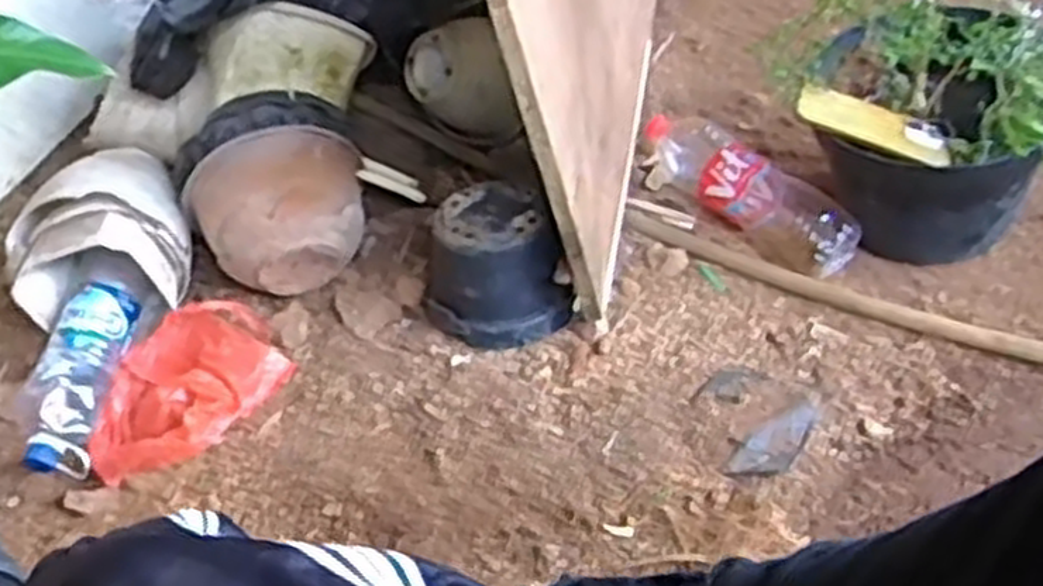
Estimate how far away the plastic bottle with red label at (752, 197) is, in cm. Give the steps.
Endpoints: (644, 132), (852, 257)
Physical size ≈ 30.1 cm
Size in pixels = √((852 − 644)² + (257 − 132)²) = 243 px
Focal length ≈ 1040 px
Depth = focal length × physical size / size in pixels = 1040 × 30.1 / 243 = 128.8 cm
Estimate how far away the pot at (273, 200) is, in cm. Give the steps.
Endpoints: (181, 201), (362, 201)
Physical size ≈ 21.5 cm
Size in pixels = 362 − 181 = 181 px
Depth = focal length × physical size / size in pixels = 1040 × 21.5 / 181 = 123.5 cm
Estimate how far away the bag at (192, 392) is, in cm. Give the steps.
Endpoints: (92, 471), (263, 321)
Physical size ≈ 25.4 cm
Size in pixels = √((263 − 92)² + (471 − 321)²) = 227 px
Depth = focal length × physical size / size in pixels = 1040 × 25.4 / 227 = 116.4 cm
